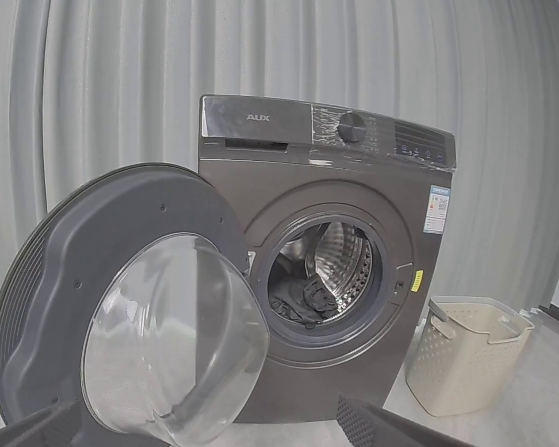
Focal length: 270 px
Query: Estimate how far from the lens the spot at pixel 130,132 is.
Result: Looking through the camera, the spot at pixel 130,132 is about 907 mm away.
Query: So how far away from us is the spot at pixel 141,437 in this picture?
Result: From where the picture was taken, the spot at pixel 141,437 is about 277 mm away.
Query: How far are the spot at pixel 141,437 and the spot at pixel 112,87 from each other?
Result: As the crow flies, the spot at pixel 141,437 to the spot at pixel 112,87 is 1131 mm.
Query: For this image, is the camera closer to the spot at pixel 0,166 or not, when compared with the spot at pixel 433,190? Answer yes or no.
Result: No.
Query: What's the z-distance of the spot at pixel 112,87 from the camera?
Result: By my estimate, the spot at pixel 112,87 is 879 mm from the camera.
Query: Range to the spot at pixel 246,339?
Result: The photo places the spot at pixel 246,339 at a depth of 372 mm.
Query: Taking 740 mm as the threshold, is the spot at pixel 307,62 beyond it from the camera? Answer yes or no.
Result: Yes.
